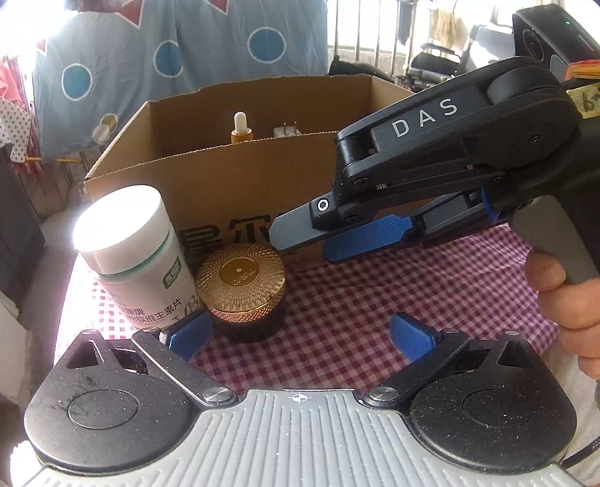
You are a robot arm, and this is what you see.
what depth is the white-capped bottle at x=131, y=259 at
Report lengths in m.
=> About 0.107 m
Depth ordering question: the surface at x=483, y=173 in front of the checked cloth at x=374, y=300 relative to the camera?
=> Yes
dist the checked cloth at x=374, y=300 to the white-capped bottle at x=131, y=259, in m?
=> About 0.163 m
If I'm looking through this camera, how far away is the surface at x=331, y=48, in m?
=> About 1.345 m
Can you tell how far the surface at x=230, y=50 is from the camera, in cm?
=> About 116.1 cm
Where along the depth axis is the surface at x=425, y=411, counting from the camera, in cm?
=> About 5.2 cm
